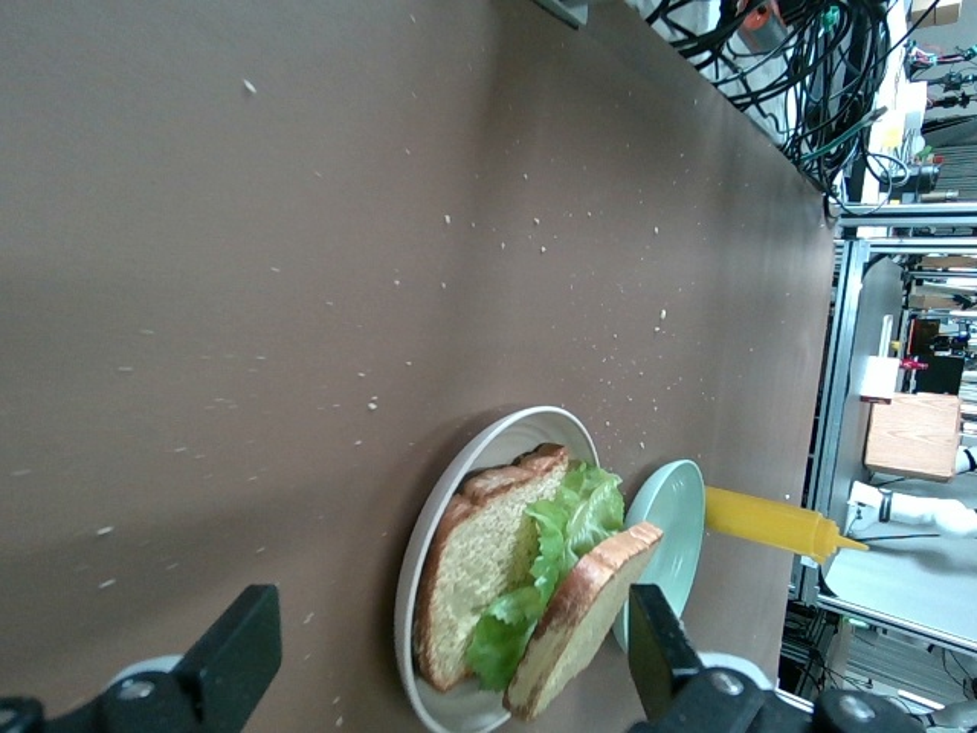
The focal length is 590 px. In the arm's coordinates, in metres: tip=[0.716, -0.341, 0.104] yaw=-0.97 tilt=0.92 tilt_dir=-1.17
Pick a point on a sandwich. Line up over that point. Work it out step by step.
Sandwich: at (535, 561)
Spot straight below the gripper: (234, 490)
Offset right in the image ~ 0.137 m
Offset up in the image ~ -0.083 m
Image right, in the arm's axes = (cos(yaw), sin(yaw)) = (cos(-0.97), sin(-0.97)) = (0.565, -0.825)
Image up, in the arm's axes = (-sin(yaw), cos(yaw)) = (0.825, 0.565)
Move = offset right * image right + offset up * image up = 0.137 * (0.565, -0.825) + (-0.083) * (0.825, 0.565) = (0.009, -0.160) m
Target = tip + move = (0.716, -0.341) + (0.009, -0.160) = (0.725, -0.501) m
Length of the move = sqrt(0.009**2 + (-0.160)**2) = 0.160 m
Lined up already (within 0.02 m)? 0.160 >= 0.02, so no
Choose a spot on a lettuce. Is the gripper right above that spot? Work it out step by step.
Lettuce: at (574, 519)
Spot straight below the gripper: (234, 490)
Offset right in the image ~ 0.203 m
Offset up in the image ~ -0.091 m
Image right, in the arm's axes = (cos(yaw), sin(yaw)) = (cos(-0.97), sin(-0.97)) = (0.565, -0.825)
Image up, in the arm's axes = (-sin(yaw), cos(yaw)) = (0.825, 0.565)
Move = offset right * image right + offset up * image up = 0.203 * (0.565, -0.825) + (-0.091) * (0.825, 0.565) = (0.040, -0.219) m
Target = tip + move = (0.716, -0.341) + (0.040, -0.219) = (0.756, -0.560) m
Length of the move = sqrt(0.040**2 + (-0.219)**2) = 0.223 m
Lined up (within 0.02 m)? 0.223 >= 0.02, so no
